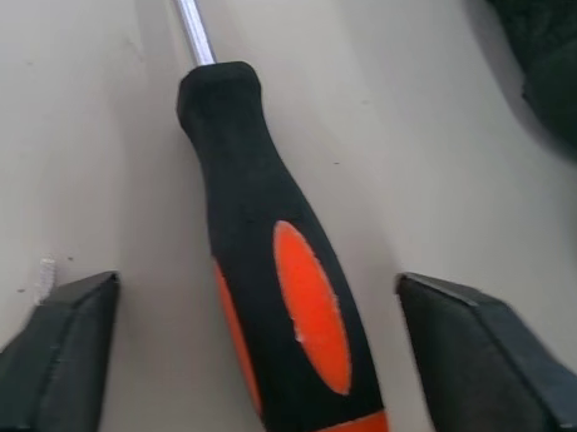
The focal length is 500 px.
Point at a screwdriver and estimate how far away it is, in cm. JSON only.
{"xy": [302, 351], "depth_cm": 8.6}
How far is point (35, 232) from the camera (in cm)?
10.6
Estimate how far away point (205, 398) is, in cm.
10.0
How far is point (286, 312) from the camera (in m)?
0.087
